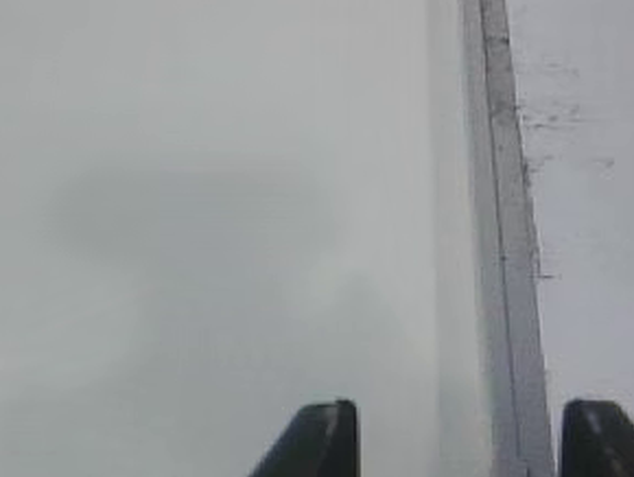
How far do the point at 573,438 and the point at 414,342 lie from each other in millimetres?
254

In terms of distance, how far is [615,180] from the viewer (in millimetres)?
388

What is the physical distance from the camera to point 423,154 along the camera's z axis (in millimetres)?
408

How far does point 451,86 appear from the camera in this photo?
42.8 centimetres

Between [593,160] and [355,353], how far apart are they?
0.387 feet

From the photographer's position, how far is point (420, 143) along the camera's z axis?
1.350 ft

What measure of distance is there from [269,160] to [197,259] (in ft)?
0.164

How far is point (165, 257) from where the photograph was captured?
39.0 centimetres

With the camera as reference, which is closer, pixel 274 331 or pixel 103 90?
pixel 274 331

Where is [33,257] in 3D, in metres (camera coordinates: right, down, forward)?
(-0.099, 0.006, 0.395)

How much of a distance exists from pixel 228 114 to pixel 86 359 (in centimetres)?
11.4

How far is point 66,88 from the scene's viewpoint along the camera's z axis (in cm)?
44.3

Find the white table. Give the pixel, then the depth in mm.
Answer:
(88,145), 424 mm

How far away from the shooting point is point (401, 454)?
1.109 ft

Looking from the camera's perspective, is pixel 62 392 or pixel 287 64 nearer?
pixel 62 392

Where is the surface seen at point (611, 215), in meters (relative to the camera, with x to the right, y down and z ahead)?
(0.106, -0.008, 0.379)

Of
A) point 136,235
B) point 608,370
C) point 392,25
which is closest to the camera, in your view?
point 608,370

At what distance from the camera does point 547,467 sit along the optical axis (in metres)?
0.325
